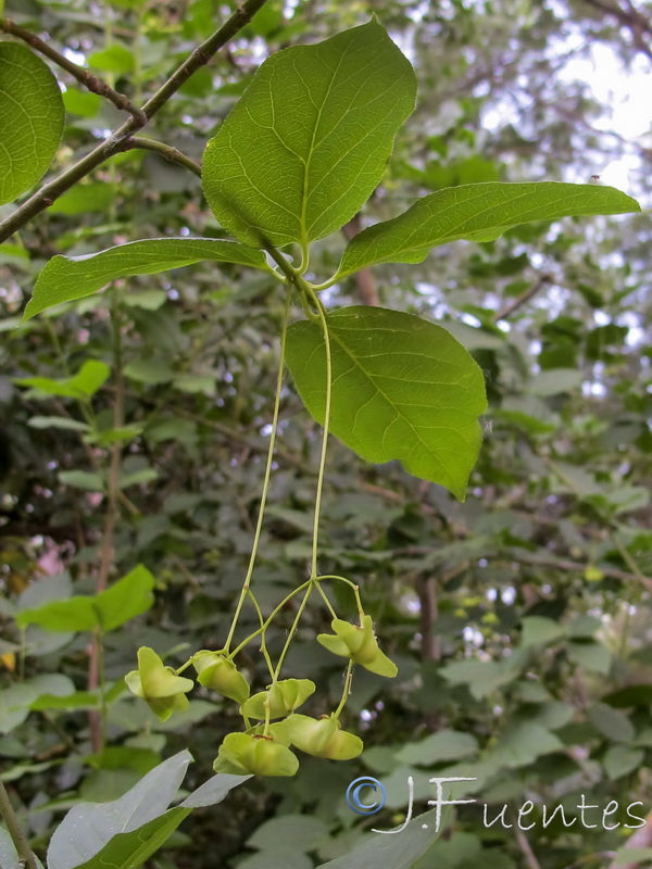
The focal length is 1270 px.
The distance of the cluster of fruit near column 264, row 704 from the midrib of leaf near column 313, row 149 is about 5.5 in.
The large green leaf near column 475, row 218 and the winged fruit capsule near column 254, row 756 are 5.7 in apart.
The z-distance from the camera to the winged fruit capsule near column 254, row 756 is 11.6 in.
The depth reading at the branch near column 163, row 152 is 12.8 in.
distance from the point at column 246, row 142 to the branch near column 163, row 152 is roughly 0.9 in
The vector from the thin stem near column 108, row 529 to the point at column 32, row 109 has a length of 14.6 in.
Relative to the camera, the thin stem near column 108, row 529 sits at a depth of 26.1 in.
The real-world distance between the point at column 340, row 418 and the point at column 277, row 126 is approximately 3.9 in.
